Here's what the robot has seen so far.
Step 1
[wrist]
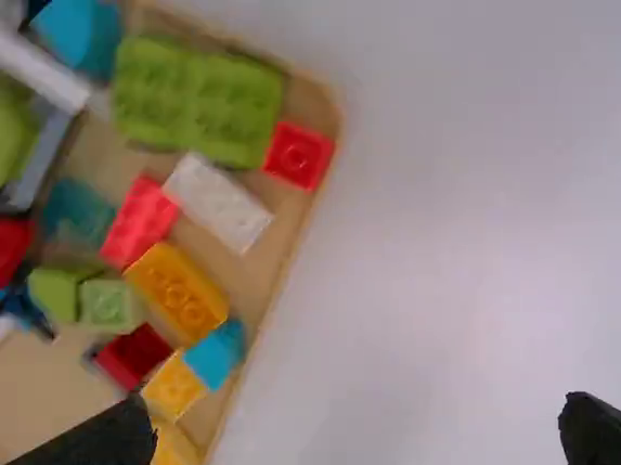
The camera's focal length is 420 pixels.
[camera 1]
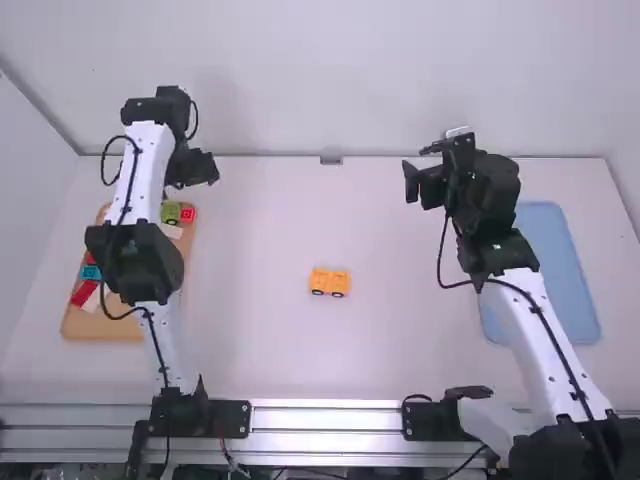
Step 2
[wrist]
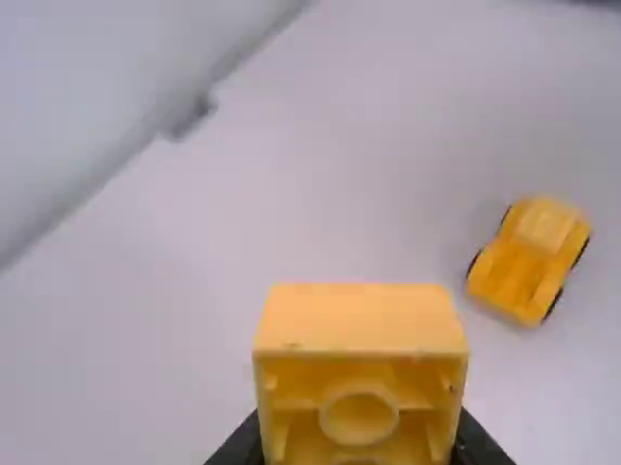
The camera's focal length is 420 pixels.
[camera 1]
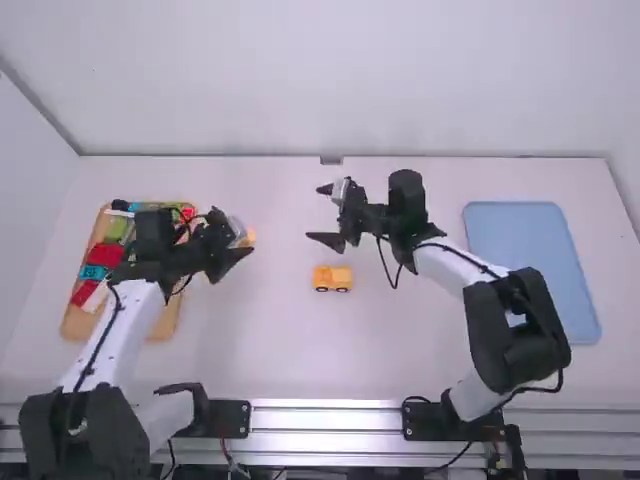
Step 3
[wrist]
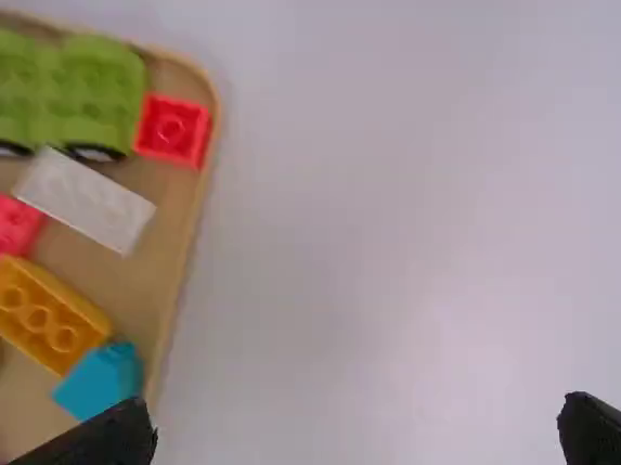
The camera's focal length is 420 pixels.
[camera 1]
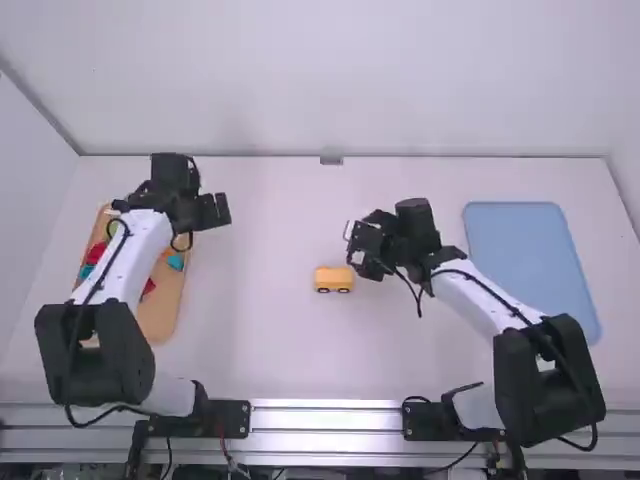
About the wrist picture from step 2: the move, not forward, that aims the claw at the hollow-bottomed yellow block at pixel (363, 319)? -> right by 1 mm / up by 32 mm
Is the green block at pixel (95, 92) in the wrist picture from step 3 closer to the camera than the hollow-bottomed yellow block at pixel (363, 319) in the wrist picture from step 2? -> no
